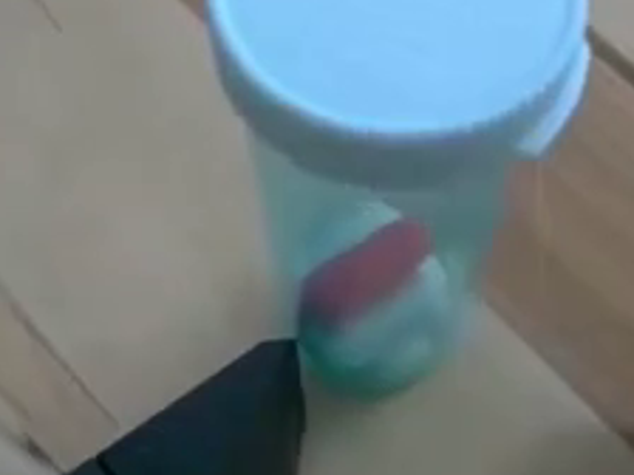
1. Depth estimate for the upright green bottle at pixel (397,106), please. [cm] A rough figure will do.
6 centimeters
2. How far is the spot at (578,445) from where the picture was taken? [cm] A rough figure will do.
11 centimeters
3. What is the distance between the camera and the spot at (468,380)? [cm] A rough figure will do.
11 centimeters
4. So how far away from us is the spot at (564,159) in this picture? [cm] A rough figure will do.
13 centimeters
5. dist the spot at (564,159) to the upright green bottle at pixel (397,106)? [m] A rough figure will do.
0.07 meters
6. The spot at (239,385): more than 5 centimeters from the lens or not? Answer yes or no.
Yes
